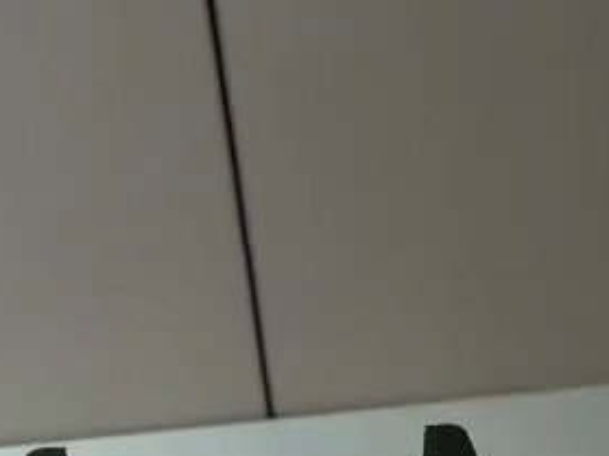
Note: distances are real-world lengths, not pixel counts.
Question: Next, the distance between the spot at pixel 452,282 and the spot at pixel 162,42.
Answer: 21.2 centimetres

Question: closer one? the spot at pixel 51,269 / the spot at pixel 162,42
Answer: the spot at pixel 162,42

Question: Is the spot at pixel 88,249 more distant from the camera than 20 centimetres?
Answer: yes

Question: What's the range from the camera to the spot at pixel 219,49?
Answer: 41.6 centimetres

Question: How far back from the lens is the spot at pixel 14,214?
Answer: 45.8 centimetres

